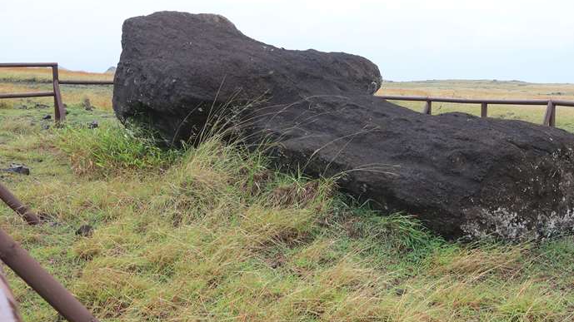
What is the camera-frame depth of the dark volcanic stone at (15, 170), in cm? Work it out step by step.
Opposite edges: (1, 169), (30, 172)
Physical size parallel to the image plane: about 29.4 cm
Size in pixels = sqrt((30 - 1)^2 + (172 - 169)^2) = 29 px
Focal length: about 520 px
Depth = focal length * physical size / size in pixels = 520 * 29.4 / 29 = 527.2 cm
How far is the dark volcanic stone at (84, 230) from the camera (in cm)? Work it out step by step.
Opposite edges: (75, 231), (93, 231)
Physical size parallel to the image plane: about 13.0 cm
Size in pixels = 93 - 75 = 18 px
Depth = focal length * physical size / size in pixels = 520 * 13.0 / 18 = 375.6 cm
